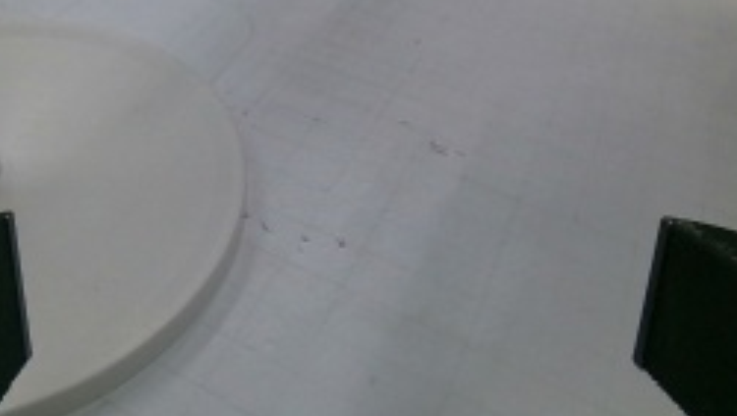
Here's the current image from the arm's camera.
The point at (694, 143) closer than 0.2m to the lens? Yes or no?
no
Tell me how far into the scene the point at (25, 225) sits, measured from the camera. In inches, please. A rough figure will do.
9in
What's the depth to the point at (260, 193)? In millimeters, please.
263mm
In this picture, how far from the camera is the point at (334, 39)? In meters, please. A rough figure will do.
0.35m
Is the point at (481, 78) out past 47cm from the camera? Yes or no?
no
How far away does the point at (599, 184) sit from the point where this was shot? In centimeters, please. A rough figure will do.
31cm
